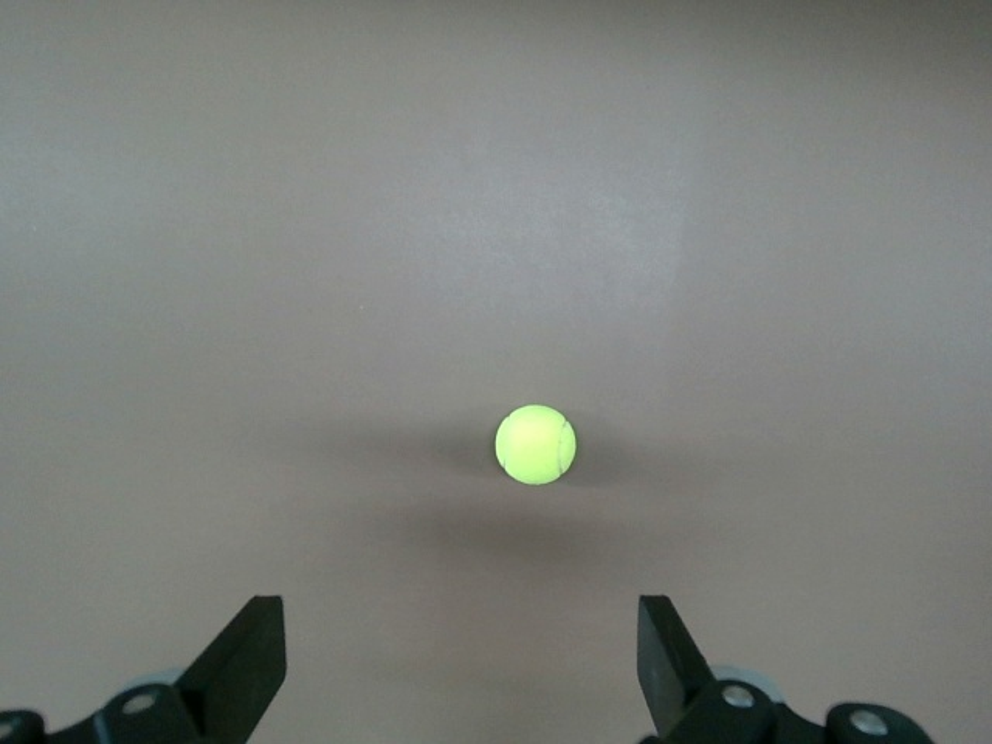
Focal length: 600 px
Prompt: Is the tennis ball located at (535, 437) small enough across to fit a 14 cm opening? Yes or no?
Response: Yes.

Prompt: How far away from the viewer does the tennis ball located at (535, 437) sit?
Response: 48.0 cm.

